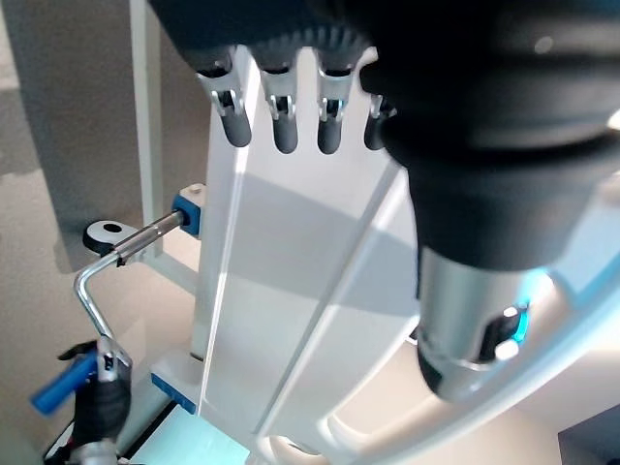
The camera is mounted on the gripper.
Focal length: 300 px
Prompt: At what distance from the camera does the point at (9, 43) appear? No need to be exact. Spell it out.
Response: Sixteen inches

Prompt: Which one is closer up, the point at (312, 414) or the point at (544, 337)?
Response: The point at (544, 337)

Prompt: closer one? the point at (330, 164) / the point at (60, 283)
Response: The point at (330, 164)

